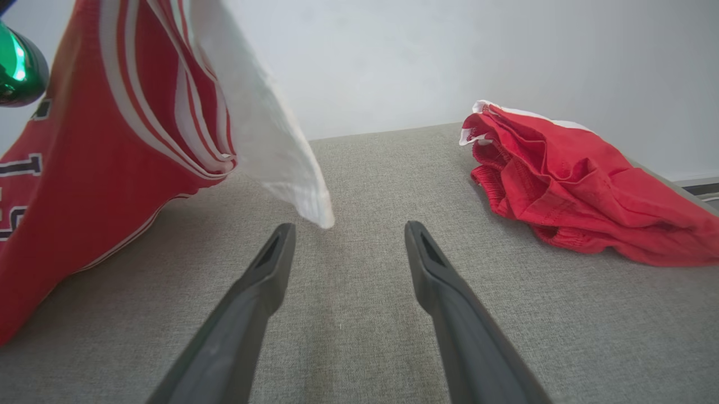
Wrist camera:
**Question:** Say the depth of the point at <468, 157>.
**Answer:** Somewhere near 29.1 centimetres.

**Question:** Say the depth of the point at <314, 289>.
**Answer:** Somewhere near 18.4 centimetres.

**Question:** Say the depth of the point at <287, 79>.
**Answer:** Somewhere near 54.0 centimetres.

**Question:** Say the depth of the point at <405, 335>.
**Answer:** Somewhere near 15.5 centimetres.

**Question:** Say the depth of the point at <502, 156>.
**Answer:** Somewhere near 22.3 centimetres.

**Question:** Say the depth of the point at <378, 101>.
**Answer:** Somewhere near 54.9 centimetres.

